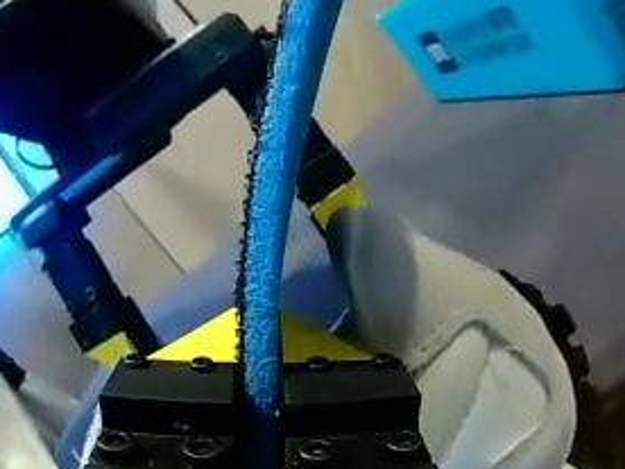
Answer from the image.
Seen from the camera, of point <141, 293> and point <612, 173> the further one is point <141, 293>.
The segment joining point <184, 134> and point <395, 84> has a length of 3 feet.
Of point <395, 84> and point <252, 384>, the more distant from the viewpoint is point <395, 84>.
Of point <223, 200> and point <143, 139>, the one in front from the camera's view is point <143, 139>.
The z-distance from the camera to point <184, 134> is 5 feet.
